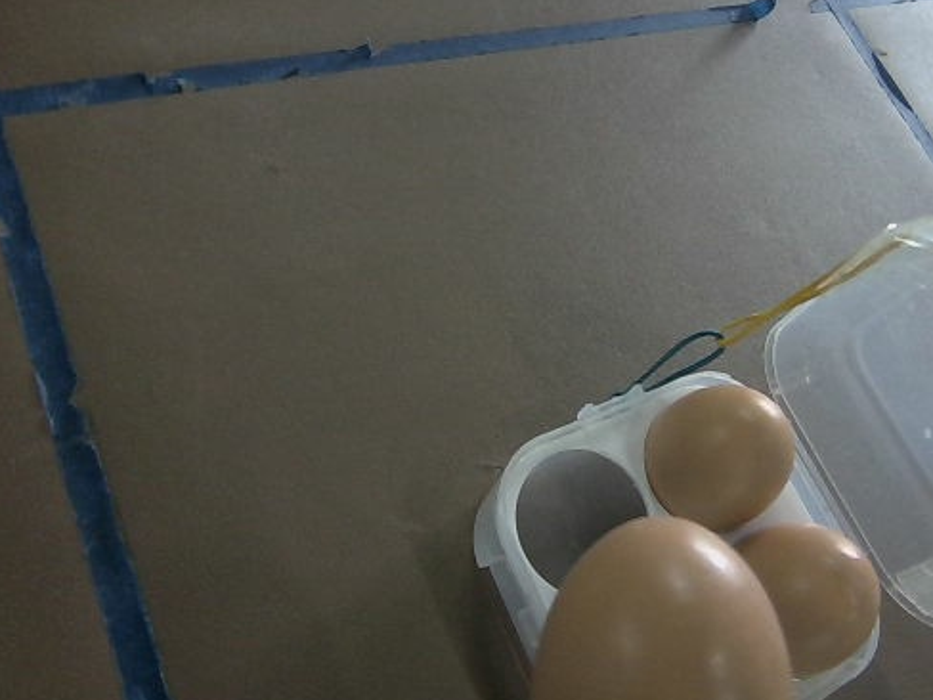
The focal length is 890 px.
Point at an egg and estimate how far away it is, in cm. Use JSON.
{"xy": [662, 649], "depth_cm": 14.1}
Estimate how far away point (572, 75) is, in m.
0.386
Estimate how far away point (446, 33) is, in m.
0.370
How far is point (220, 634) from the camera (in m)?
0.238
